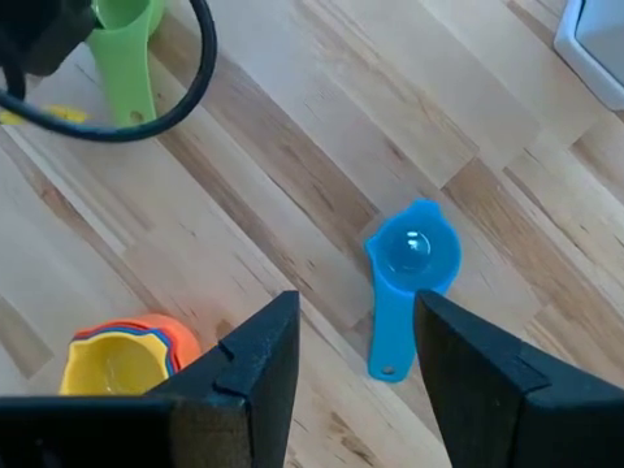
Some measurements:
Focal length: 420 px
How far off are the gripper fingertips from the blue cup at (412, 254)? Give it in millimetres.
209
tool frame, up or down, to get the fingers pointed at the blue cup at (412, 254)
down
